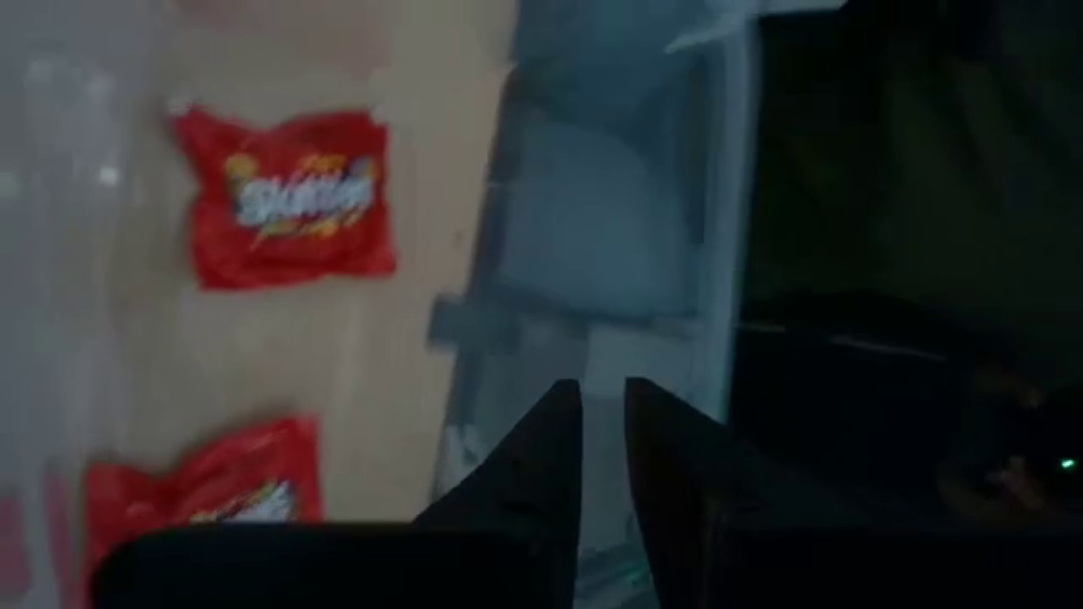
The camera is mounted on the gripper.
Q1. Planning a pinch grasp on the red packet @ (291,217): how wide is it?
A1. Approximately 7.2 centimetres

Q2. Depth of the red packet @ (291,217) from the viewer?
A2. Approximately 20.8 centimetres

